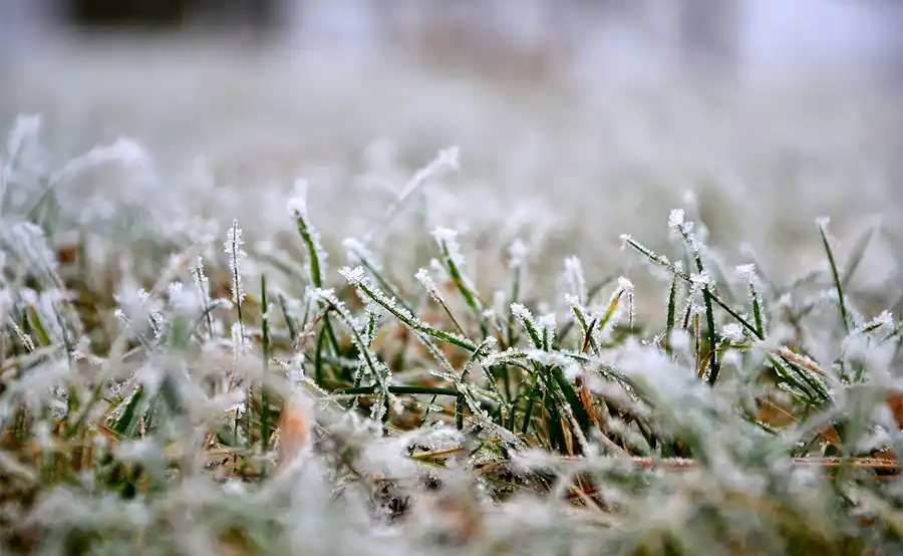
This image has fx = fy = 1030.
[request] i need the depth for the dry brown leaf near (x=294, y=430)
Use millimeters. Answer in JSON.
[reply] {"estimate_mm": 175}
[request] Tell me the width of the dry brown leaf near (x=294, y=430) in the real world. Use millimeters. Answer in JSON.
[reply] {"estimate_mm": 5}
